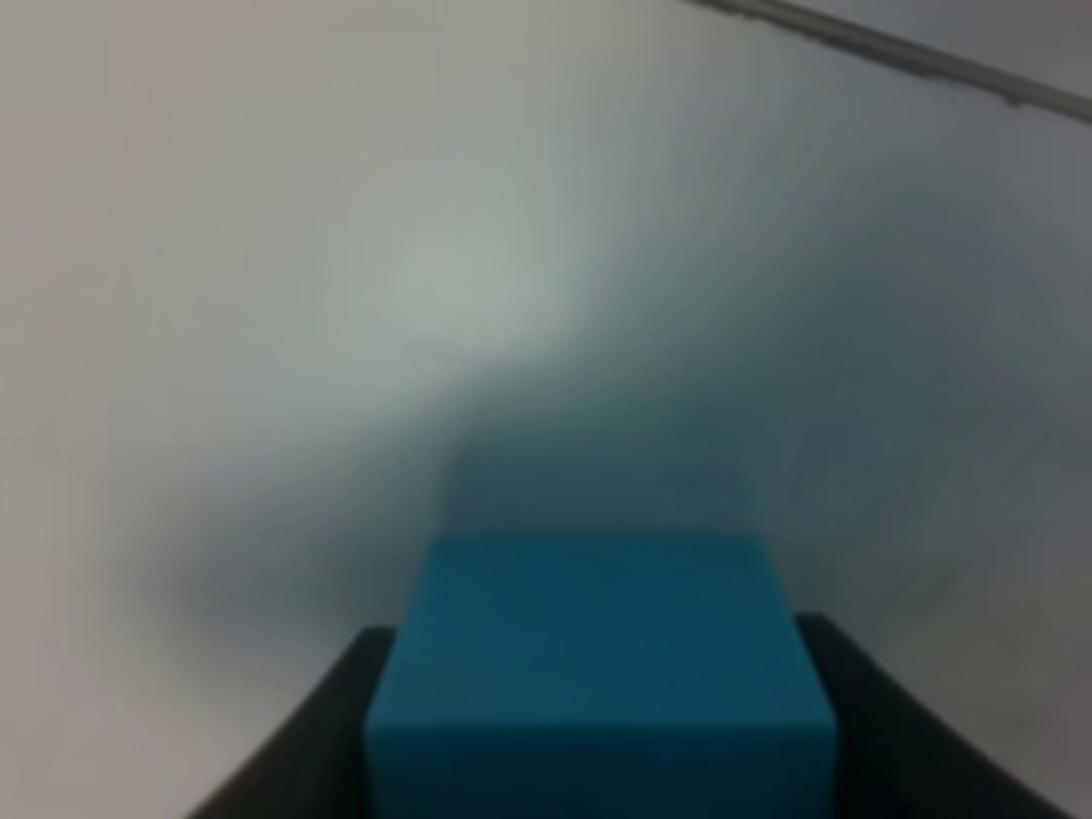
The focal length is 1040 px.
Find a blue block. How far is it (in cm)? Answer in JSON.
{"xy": [574, 678], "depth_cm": 9.9}
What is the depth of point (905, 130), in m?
0.114
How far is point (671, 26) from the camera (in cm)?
11.4
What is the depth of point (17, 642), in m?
0.140
